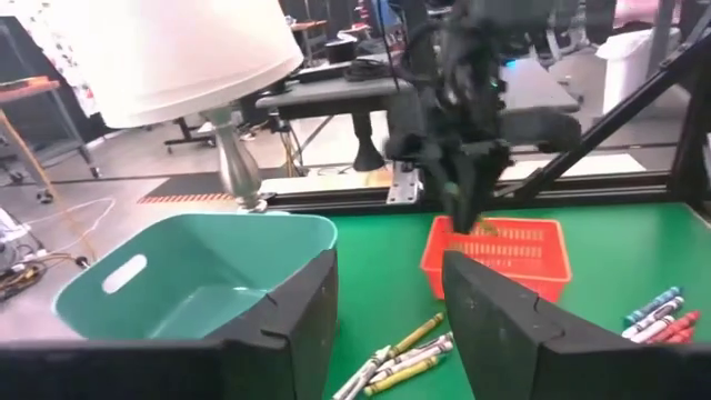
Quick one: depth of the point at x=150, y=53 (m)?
0.35 m.
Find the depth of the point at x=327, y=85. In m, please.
1.01 m.
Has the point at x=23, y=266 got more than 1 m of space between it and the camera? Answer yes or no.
Yes.
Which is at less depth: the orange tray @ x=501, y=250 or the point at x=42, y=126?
The orange tray @ x=501, y=250.
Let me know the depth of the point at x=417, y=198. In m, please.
0.62 m.
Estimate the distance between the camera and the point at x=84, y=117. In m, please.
4.57 m.
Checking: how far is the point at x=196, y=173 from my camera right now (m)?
3.41 m.
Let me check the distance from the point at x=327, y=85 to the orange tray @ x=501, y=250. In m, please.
0.72 m.
